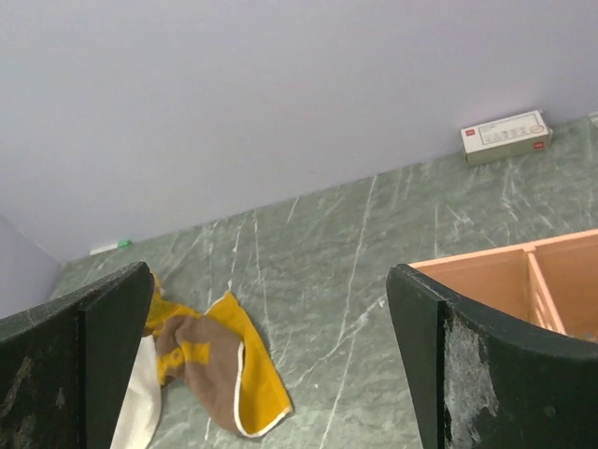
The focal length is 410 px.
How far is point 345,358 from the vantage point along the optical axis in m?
0.538

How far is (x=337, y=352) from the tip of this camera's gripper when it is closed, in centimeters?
43.1

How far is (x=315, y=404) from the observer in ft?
1.694

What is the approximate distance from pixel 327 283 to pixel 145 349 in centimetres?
31.7

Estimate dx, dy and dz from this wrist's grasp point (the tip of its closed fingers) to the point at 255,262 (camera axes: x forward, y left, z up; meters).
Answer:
(0.562, 0.066, -0.048)

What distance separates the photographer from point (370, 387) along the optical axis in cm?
50.2

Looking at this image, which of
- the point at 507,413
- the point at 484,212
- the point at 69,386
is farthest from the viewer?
the point at 484,212

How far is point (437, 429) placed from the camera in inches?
4.03

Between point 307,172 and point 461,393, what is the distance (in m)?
0.659

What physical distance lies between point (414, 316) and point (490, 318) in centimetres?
3.1

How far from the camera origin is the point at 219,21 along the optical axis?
545 millimetres

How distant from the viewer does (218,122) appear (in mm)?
664

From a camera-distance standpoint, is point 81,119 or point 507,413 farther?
point 81,119

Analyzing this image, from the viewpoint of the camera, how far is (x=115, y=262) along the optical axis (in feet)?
2.916

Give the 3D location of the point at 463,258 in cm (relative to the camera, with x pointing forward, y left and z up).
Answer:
(25.9, -10.4, -2.1)

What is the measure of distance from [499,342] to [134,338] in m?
0.107

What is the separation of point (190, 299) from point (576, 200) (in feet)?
2.008

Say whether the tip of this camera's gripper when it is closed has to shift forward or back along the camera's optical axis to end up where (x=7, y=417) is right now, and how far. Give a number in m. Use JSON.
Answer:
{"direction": "back", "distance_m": 0.078}

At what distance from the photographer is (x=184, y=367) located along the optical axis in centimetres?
60.2

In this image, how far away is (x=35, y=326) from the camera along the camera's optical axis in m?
0.083

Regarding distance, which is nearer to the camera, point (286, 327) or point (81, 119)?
point (286, 327)

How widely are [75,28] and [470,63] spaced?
0.562 m

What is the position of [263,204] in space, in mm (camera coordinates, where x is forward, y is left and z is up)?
(800, 72, 40)

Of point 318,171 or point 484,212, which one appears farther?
point 318,171

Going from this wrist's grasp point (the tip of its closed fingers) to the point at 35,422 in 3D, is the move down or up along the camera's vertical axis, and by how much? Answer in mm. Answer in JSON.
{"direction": "down", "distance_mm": 22}

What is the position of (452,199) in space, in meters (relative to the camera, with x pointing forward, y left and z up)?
(0.623, -0.232, 0.038)

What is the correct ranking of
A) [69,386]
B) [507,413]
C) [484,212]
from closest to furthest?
[507,413] < [69,386] < [484,212]
